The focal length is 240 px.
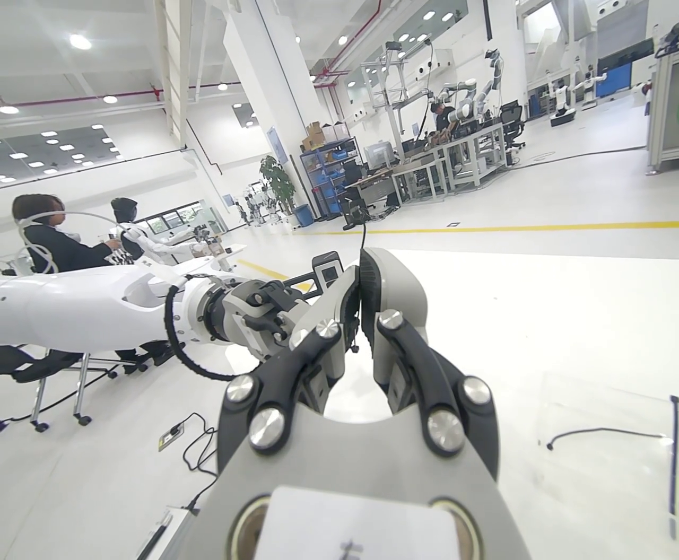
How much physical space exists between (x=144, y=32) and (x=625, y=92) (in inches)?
374.32

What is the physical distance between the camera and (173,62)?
4937 mm

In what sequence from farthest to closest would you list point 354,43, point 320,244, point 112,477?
1. point 354,43
2. point 320,244
3. point 112,477

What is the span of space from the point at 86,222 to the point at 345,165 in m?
5.321

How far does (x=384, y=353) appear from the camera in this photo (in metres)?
0.085

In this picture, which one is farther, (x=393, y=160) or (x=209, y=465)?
(x=393, y=160)

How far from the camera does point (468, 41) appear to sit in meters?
5.105

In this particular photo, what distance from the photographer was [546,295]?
1.327 feet

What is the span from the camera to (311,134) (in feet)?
14.850

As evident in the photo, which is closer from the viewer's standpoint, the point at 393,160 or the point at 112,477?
the point at 112,477

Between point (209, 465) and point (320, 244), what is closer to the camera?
point (209, 465)

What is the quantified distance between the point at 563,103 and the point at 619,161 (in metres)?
3.769

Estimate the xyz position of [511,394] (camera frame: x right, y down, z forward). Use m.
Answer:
(0.184, 0.162, 0.288)

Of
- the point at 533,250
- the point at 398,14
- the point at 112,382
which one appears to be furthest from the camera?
the point at 398,14

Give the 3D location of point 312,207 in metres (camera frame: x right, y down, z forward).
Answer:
(-1.015, -1.159, 5.055)

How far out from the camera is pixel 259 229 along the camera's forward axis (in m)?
6.264

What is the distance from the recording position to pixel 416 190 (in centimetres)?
423.3

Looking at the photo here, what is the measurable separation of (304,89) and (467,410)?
225.46 inches

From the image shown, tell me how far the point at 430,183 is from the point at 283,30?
3.856 m

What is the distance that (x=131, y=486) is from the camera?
1122mm

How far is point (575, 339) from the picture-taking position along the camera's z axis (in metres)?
0.322

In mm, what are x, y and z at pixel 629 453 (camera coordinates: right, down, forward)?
(243, 172, 210)

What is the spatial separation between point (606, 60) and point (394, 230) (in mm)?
5933
